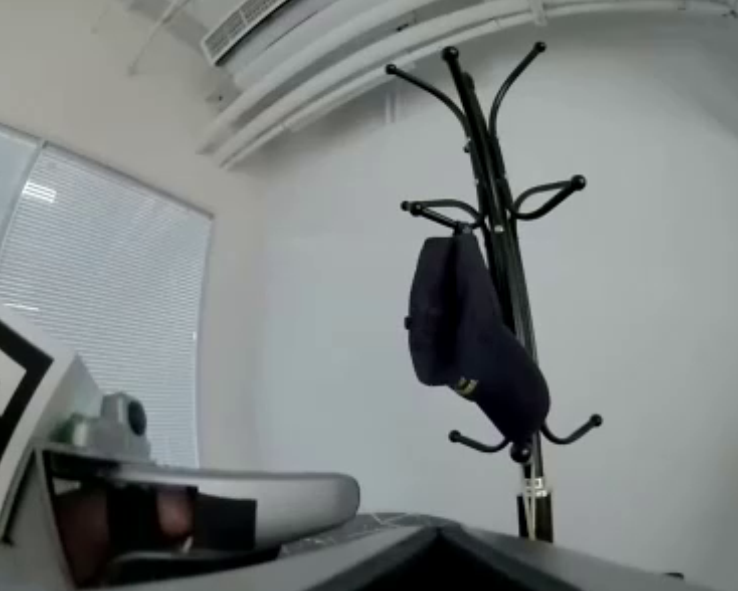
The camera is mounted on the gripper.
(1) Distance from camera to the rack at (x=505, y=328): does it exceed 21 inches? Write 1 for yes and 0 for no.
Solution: 0
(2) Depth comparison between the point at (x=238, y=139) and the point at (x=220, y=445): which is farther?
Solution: I'd go with the point at (x=238, y=139).
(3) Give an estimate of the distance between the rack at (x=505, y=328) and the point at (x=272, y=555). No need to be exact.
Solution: roughly 12 inches
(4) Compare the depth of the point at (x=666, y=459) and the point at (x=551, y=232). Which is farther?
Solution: The more distant is the point at (x=551, y=232).
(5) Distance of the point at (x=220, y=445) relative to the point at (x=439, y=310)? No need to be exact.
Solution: roughly 65 inches
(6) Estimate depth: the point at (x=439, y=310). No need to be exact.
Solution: Approximately 14 inches.
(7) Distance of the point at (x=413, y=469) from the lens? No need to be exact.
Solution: Approximately 39 inches.
